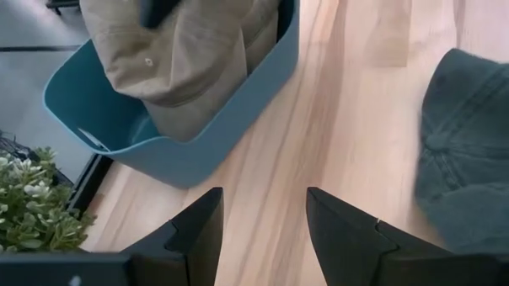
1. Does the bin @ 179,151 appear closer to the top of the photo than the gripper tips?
Yes.
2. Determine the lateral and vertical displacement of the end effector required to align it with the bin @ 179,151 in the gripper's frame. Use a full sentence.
To line the gripper up with the bin @ 179,151 in its own frame, it should move 6.5 centimetres to the left and 2.4 centimetres down.
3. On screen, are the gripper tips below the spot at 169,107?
Yes.
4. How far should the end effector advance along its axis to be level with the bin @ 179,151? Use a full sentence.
The forward distance from the fingertips along the gripper's axis to the bin @ 179,151 is 12.9 centimetres.
